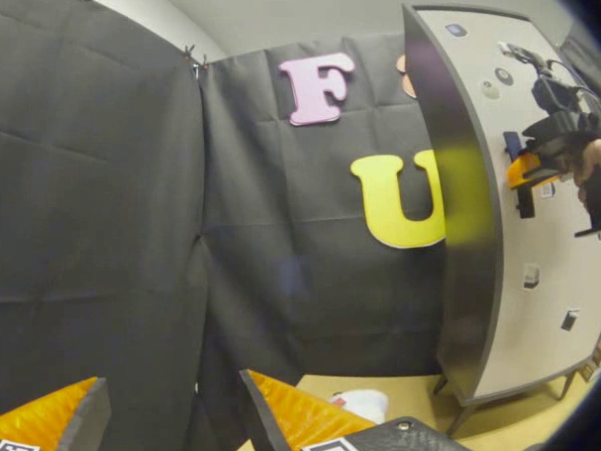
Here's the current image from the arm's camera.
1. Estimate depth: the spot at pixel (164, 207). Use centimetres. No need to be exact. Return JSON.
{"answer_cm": 93}
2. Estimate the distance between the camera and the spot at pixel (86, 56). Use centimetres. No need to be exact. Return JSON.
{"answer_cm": 67}
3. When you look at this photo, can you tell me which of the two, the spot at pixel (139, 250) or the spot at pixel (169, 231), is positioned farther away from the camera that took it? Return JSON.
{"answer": "spot at pixel (169, 231)"}
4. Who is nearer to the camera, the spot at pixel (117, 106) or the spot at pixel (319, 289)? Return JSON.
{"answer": "spot at pixel (117, 106)"}
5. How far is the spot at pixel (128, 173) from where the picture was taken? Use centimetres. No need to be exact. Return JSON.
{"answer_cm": 80}
